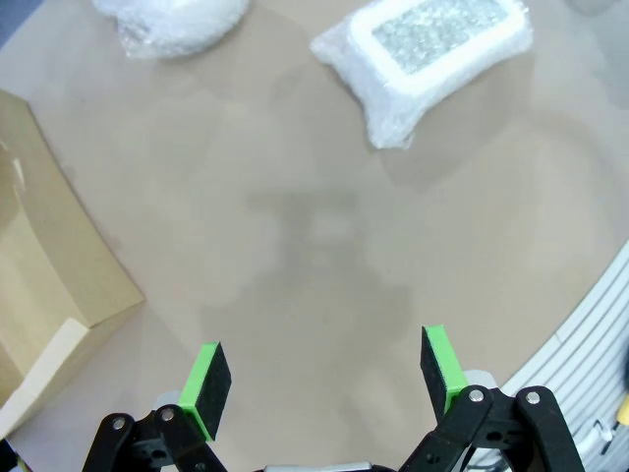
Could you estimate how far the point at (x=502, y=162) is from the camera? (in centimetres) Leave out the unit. 26.3
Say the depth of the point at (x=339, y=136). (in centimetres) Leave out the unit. 25.7
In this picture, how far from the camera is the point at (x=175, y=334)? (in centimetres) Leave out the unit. 25.8
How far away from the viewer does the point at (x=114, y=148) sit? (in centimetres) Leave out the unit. 25.1
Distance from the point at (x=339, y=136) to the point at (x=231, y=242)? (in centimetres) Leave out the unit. 11.2
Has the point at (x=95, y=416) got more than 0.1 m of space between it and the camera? yes
